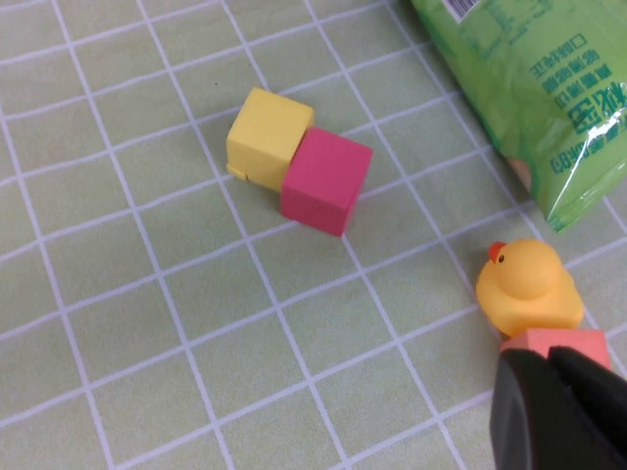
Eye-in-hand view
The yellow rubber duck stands 4.5 cm high.
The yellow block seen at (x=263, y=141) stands 3.8 cm high.
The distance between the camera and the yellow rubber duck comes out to 28.0 cm.
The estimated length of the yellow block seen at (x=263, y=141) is 5.1 cm.
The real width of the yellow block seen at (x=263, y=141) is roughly 3.6 cm.
